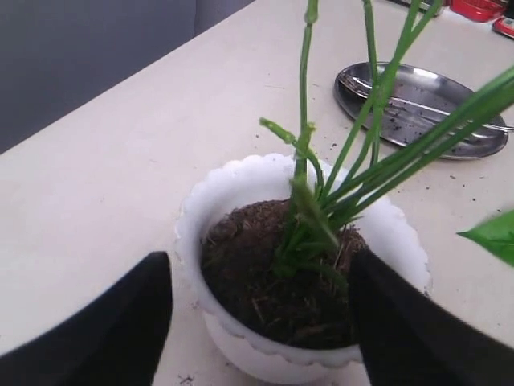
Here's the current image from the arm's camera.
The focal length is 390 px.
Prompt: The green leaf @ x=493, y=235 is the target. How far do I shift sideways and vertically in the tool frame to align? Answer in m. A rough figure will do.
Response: Move the gripper 0.20 metres to the right and 0.09 metres down.

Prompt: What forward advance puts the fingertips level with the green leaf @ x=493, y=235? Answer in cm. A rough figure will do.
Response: Something like 20 centimetres.

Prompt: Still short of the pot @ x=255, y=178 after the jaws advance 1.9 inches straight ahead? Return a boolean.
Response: True

